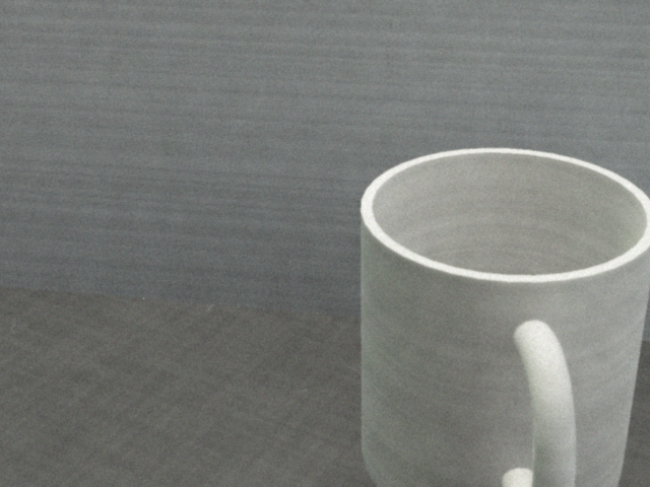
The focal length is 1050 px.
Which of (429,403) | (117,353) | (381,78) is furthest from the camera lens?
(117,353)

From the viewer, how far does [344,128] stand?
1.215 feet

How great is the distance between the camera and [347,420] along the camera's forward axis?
35.1 cm

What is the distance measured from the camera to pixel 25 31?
375 mm

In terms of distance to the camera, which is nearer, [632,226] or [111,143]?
[632,226]

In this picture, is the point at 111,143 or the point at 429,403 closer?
the point at 429,403

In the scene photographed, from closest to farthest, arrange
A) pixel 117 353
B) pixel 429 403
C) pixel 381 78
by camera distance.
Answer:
pixel 429 403 → pixel 381 78 → pixel 117 353

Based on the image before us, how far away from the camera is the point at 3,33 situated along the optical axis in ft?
1.24

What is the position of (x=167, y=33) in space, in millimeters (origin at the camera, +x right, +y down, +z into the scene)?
(-55, -73, 366)

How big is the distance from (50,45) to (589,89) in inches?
7.43

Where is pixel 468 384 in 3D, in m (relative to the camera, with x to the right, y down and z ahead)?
(0.038, 0.037, 0.279)

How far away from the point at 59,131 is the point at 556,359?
0.723ft

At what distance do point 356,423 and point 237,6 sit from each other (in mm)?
146

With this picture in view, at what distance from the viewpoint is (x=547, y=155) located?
32.7 cm

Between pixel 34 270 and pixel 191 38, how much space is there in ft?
0.41

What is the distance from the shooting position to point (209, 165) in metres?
0.39

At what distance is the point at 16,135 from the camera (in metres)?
0.40

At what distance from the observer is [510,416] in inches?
11.06

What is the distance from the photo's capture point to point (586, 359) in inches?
10.88

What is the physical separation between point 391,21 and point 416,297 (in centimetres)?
11.4

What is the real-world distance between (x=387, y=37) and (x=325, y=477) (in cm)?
14.5

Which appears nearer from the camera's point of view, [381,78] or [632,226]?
[632,226]

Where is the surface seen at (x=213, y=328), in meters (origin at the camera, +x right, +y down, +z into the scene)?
(-0.042, 0.032, 0.402)
